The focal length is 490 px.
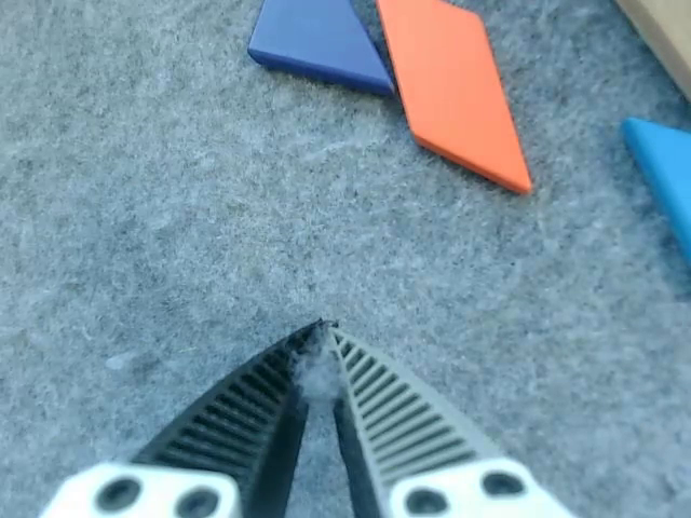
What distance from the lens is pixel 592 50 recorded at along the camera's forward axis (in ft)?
0.418

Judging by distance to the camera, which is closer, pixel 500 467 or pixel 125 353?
pixel 500 467

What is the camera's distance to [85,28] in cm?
17.5

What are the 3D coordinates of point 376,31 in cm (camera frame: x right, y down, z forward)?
(0.9, -6.7, 14.4)

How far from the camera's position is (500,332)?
0.128 meters

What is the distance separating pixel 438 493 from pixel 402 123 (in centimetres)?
10.0

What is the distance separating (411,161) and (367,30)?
0.038 metres

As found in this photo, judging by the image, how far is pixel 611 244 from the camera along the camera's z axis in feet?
0.401

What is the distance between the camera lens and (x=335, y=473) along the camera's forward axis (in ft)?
0.452

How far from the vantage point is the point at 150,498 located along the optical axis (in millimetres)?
71

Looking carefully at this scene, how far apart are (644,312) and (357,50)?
10.0 cm

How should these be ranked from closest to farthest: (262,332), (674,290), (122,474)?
(122,474), (674,290), (262,332)

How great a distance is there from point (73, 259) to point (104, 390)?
1.80 inches

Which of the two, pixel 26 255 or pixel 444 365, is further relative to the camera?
pixel 26 255

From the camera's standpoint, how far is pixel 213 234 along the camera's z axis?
0.505 ft

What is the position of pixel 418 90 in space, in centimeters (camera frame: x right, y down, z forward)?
(2.0, -4.5, 13.0)

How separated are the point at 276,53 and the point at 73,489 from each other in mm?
119

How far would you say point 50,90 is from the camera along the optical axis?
17.8 cm

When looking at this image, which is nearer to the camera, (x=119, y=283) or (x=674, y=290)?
(x=674, y=290)

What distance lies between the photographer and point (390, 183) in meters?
0.139

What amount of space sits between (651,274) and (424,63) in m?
0.078

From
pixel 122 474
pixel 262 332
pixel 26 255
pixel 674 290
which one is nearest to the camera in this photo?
pixel 122 474

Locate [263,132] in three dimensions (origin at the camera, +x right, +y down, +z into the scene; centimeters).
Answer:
(-2.5, -4.0, 15.2)
